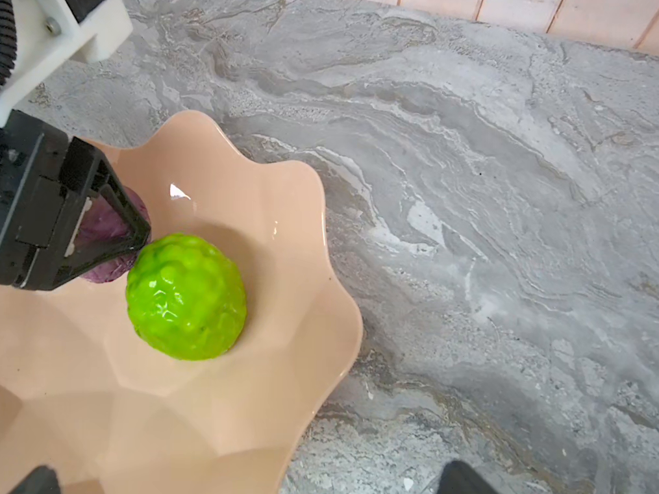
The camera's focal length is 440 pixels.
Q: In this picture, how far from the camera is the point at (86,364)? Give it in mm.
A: It's 263 mm away.
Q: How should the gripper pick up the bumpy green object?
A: Gently, gripping it around its sides.
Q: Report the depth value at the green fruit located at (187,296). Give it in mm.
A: The green fruit located at (187,296) sits about 226 mm away.
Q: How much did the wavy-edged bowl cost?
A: Can't tell from the photo.
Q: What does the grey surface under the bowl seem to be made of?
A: Marble or a marble-look material.
